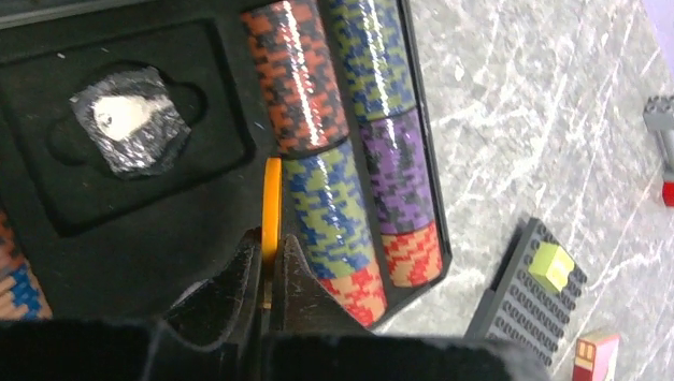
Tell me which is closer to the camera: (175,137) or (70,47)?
(70,47)

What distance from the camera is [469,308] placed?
1.424 feet

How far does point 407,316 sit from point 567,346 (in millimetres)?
295

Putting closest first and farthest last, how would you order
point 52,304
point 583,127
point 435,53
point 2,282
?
point 2,282
point 52,304
point 435,53
point 583,127

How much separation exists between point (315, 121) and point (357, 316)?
10.5 centimetres

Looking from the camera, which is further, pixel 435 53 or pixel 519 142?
pixel 519 142

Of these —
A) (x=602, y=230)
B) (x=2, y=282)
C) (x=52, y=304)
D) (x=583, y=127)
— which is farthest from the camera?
(x=602, y=230)

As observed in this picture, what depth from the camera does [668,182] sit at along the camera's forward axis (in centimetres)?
69.1

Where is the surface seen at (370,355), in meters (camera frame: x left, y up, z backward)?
(-0.002, -0.012, -0.033)

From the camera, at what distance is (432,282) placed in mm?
306

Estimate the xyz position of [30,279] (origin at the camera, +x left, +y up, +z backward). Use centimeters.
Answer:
(11.1, -3.2, -15.7)

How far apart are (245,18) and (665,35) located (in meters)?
0.621

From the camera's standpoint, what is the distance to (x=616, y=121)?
1.893ft

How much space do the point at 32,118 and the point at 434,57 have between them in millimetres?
285

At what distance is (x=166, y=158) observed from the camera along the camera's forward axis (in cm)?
19.9

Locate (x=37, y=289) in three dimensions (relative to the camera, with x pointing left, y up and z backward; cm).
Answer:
(11.0, -3.6, -15.9)

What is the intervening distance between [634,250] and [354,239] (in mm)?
579

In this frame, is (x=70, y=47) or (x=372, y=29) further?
(x=372, y=29)

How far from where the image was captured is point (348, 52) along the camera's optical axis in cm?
23.7

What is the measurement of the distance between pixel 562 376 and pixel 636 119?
0.329 meters

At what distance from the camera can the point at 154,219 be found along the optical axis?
18.9cm

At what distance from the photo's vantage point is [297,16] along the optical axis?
0.664 feet

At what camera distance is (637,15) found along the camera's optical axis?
0.577 meters
